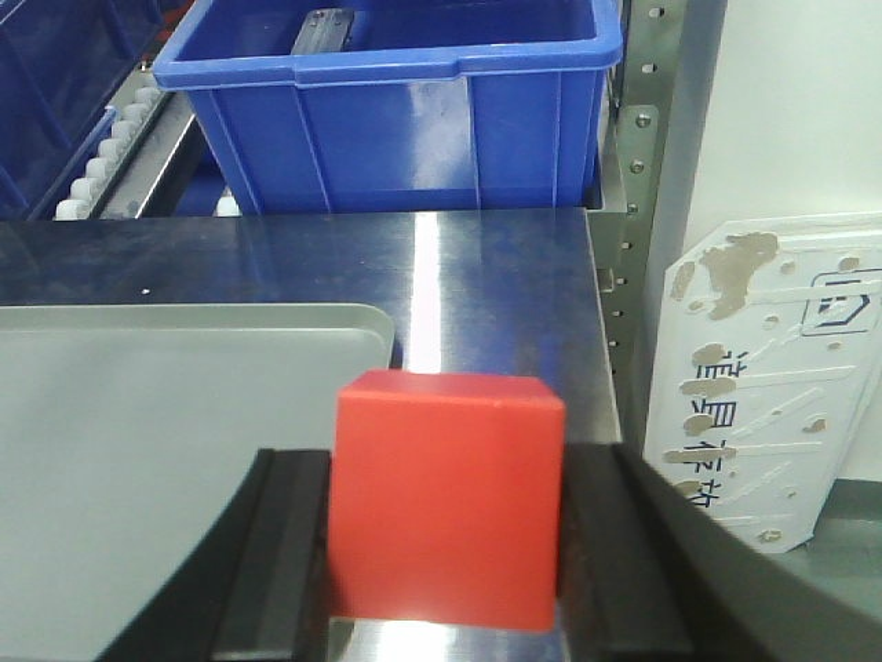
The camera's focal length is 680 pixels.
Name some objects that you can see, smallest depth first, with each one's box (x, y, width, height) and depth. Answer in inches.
1. gray tray: [0, 305, 394, 356]; 16.4 in
2. blue plastic bin: [154, 0, 468, 214]; 20.7 in
3. blue plastic bin: [0, 0, 161, 219]; 28.9 in

